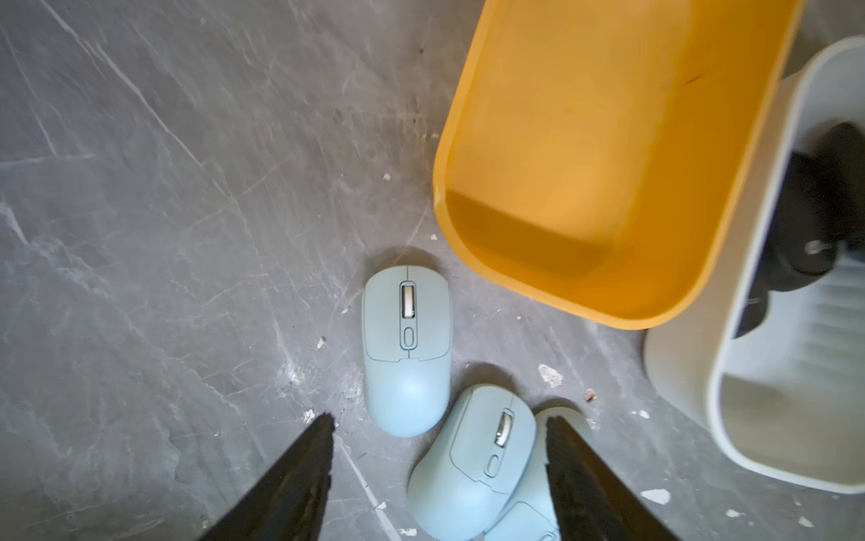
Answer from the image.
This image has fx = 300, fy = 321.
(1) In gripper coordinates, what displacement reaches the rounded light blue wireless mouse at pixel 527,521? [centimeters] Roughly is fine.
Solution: 6 centimetres to the right, 14 centimetres down, 4 centimetres forward
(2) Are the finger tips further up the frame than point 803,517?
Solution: yes
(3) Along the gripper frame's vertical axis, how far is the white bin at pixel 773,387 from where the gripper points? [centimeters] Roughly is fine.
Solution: 11 centimetres down
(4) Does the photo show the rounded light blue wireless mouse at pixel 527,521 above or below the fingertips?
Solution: below
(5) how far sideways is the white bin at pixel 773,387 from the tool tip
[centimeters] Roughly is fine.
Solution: 28 centimetres to the right
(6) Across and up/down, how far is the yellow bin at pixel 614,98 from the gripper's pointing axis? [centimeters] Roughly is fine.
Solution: 13 centimetres to the right, 9 centimetres up
